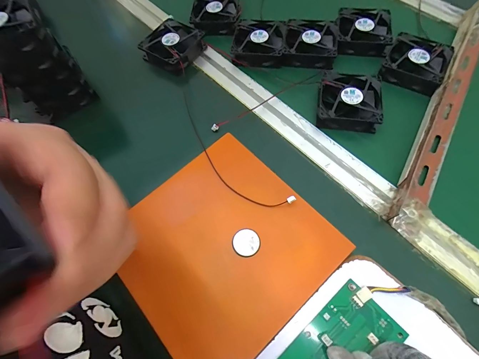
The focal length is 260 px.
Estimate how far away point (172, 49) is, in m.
0.417
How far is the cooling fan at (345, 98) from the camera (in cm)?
36.2
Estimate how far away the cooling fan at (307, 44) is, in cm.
41.8
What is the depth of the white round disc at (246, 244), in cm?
27.8
